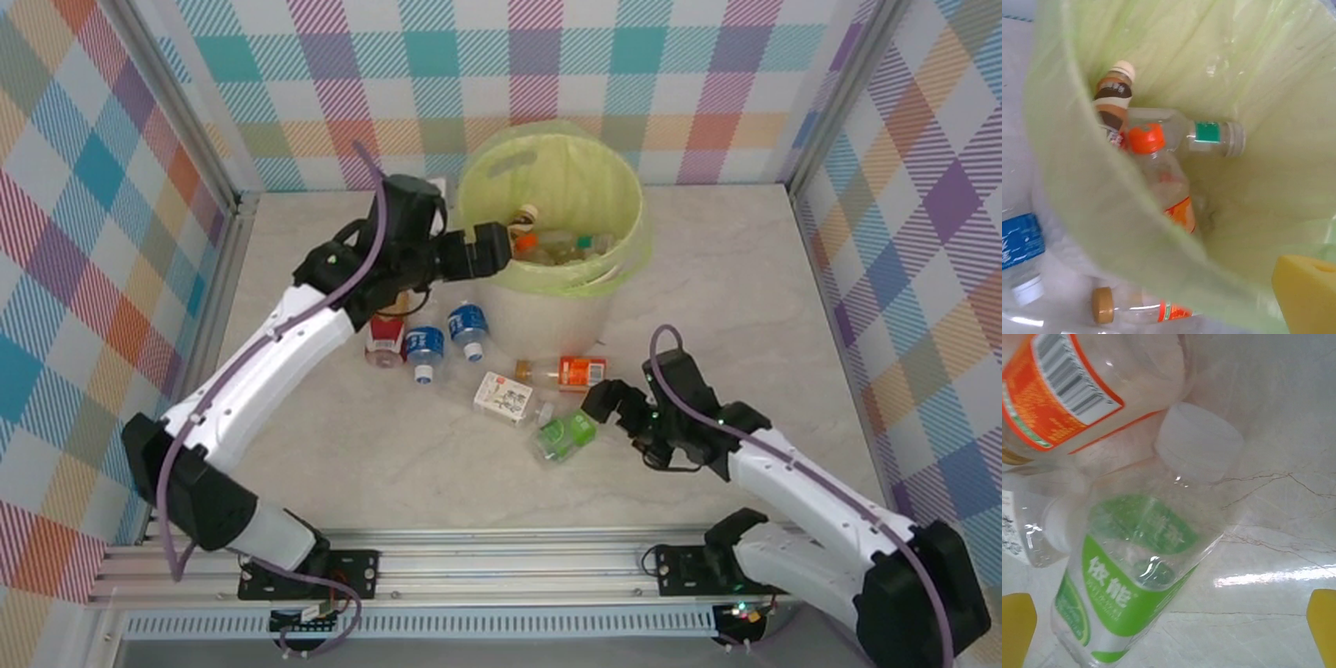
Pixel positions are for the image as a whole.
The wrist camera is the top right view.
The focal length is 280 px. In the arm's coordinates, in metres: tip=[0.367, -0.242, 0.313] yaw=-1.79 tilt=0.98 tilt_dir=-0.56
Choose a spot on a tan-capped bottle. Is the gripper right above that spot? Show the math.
Tan-capped bottle: at (1103, 304)
Going straight down, the gripper lands at: (1030, 288)
Gap right in the image ≈ 0.084 m
Gap up in the image ≈ -0.016 m
Image right, in the arm's axes = (cos(yaw), sin(yaw)) = (cos(-1.79), sin(-1.79)) = (-0.217, -0.976)
Image up, in the arm's axes = (-sin(yaw), cos(yaw)) = (0.976, -0.217)
Move = gap right × image right + gap up × image up = 0.084 × (-0.217, -0.976) + (-0.016) × (0.976, -0.217) = (-0.034, -0.079) m
Target = tip + move = (0.367, -0.242) + (-0.034, -0.079) = (0.333, -0.321) m
Length of the move = √((-0.034)² + (-0.079)²) = 0.086 m
Lined up (within 0.02 m)? 0.086 ≥ 0.02, so no
